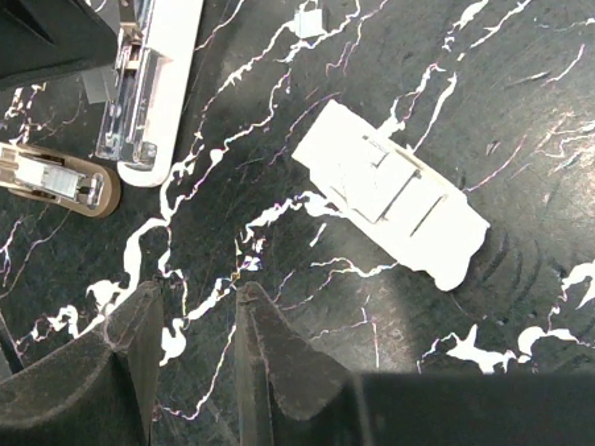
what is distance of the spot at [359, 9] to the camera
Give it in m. 0.239
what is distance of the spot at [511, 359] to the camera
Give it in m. 0.207
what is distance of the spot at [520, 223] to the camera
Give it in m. 0.208
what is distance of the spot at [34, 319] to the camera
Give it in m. 0.315
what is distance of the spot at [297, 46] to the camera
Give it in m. 0.251
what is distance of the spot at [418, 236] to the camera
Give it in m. 0.217
